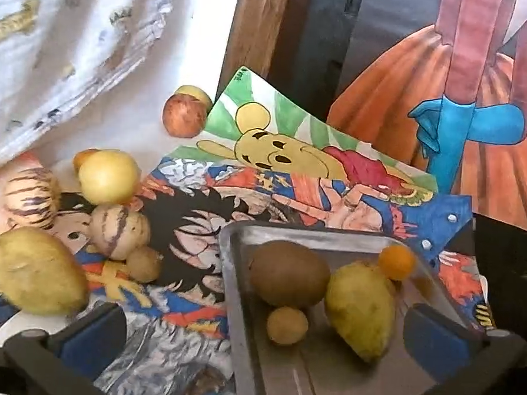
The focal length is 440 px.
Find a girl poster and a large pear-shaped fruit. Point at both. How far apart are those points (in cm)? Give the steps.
Girl poster: at (504, 19), depth ≈ 73.3 cm
Large pear-shaped fruit: at (361, 296), depth ≈ 29.9 cm
Gap in the image plane ≈ 60.3 cm
Depth gap = 73.3 − 29.9 = 43.4 cm
Straight-line distance = √(gap in the image plane² + depth gap²) = √(60.3² + 43.4²) = 74.3 cm
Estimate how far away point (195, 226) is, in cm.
41.5
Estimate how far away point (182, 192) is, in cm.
46.8
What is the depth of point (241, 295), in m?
0.324
